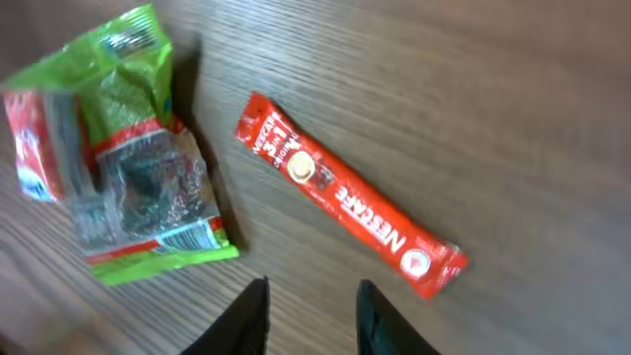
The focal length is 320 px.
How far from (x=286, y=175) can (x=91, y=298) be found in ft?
0.723

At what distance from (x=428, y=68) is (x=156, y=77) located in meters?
0.166

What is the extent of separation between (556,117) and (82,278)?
364 mm

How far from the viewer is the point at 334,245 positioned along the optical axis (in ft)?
0.655

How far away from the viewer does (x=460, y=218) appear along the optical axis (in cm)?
17.5

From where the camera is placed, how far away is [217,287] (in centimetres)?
23.1

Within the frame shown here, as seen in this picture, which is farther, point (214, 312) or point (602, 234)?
point (214, 312)

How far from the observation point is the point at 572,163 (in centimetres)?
15.6

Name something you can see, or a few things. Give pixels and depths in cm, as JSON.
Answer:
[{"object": "red Nescafe stick", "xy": [344, 201], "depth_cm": 18.7}, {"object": "green snack packet", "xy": [117, 148], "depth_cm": 20.8}]

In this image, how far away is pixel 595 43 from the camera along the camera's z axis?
15.0 centimetres

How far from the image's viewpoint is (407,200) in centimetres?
18.3

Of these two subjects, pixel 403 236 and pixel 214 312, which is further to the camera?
pixel 214 312

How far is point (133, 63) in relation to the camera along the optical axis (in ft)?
0.668

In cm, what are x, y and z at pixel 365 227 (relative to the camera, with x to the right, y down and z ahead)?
(3.0, 2.9, 18.4)

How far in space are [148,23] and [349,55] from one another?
0.126m

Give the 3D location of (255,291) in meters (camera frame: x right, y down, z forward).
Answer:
(-0.015, 0.029, 0.082)

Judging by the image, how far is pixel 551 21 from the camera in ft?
0.506

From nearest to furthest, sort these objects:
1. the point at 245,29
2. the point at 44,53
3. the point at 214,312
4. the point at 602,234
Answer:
1. the point at 602,234
2. the point at 245,29
3. the point at 214,312
4. the point at 44,53
